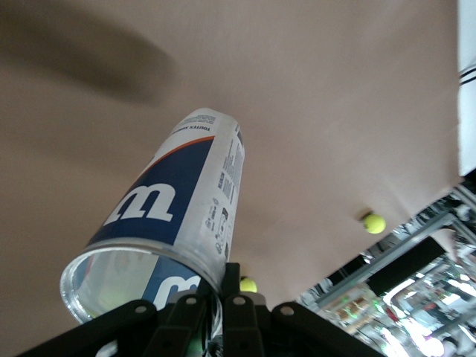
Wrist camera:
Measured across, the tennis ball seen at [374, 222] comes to 7 centimetres.
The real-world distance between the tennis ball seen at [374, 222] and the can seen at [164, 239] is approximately 100 centimetres.
